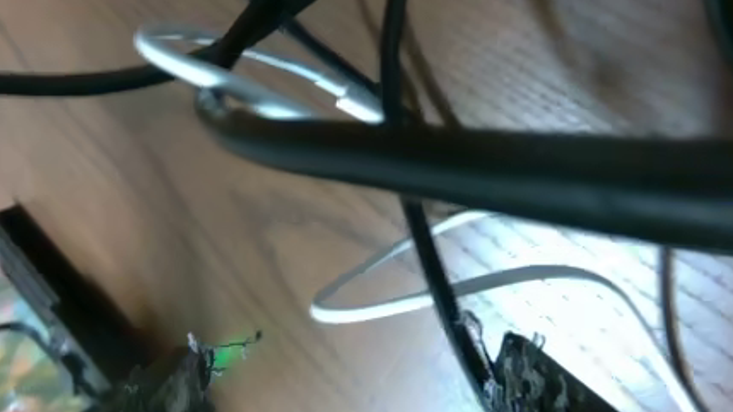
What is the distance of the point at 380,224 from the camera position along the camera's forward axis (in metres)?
0.186

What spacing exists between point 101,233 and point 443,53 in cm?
26.7

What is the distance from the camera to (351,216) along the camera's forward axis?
19.3cm

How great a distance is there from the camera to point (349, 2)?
6.35 inches

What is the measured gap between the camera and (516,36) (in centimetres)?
13.6

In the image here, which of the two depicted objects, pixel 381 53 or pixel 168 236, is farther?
pixel 168 236

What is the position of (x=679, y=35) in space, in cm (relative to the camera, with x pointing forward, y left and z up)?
(11.6, -6.4, 3.5)

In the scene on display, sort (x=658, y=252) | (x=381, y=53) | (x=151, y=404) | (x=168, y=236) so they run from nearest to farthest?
1. (x=151, y=404)
2. (x=658, y=252)
3. (x=381, y=53)
4. (x=168, y=236)

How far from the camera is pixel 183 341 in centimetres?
31.2

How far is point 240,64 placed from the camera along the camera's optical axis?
19.9cm

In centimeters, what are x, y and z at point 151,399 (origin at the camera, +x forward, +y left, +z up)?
(7.3, 2.9, -2.6)

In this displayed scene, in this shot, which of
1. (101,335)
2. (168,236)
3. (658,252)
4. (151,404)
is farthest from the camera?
(101,335)

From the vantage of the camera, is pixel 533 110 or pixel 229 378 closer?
pixel 533 110

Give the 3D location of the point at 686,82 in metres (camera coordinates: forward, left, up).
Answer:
(0.118, -0.066, 0.026)

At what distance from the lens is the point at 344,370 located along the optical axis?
0.742ft

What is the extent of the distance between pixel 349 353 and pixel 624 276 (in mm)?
114

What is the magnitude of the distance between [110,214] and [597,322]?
0.269 m

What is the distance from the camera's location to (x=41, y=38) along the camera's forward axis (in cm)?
29.3

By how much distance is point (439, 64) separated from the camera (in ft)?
0.495

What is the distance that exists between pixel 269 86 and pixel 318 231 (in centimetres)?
5.6

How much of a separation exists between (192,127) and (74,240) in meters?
0.189

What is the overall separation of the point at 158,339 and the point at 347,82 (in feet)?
0.773

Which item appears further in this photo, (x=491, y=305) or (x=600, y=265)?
(x=491, y=305)
